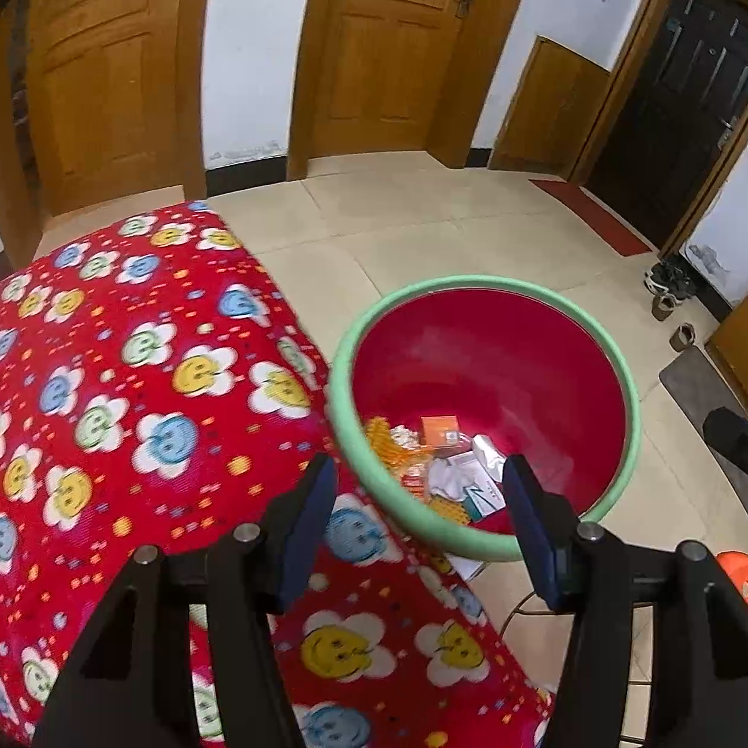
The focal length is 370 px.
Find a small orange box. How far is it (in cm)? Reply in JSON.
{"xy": [440, 430], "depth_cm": 45.0}
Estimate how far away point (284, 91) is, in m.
1.024
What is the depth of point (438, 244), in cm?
128.9
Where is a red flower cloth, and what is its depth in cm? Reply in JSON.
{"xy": [137, 387], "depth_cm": 16.3}
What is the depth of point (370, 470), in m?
0.200
